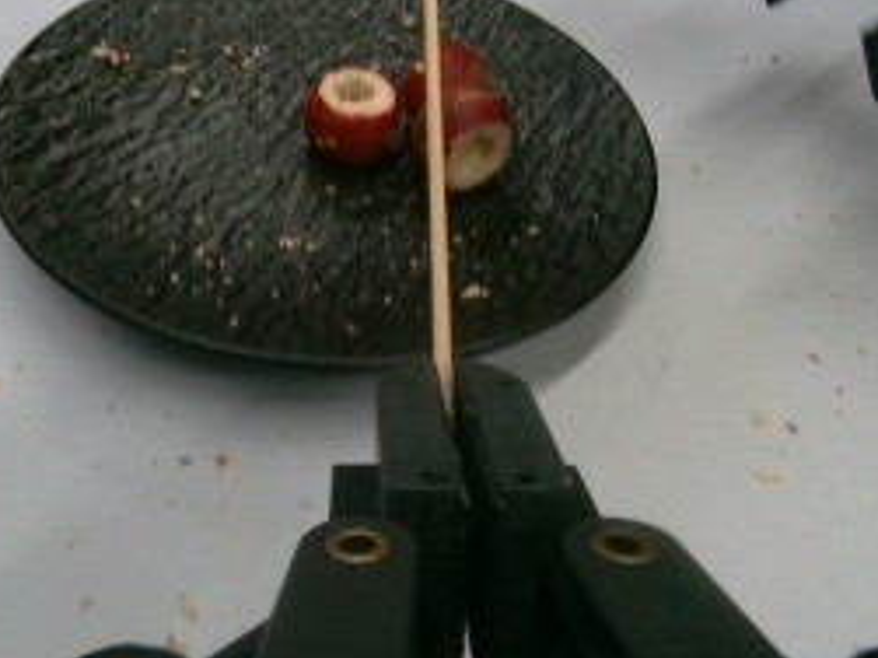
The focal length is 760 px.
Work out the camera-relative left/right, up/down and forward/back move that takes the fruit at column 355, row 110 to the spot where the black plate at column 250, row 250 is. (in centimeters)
3.0 to the left, 4.6 down, 1.7 back
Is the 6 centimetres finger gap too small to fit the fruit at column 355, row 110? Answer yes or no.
No
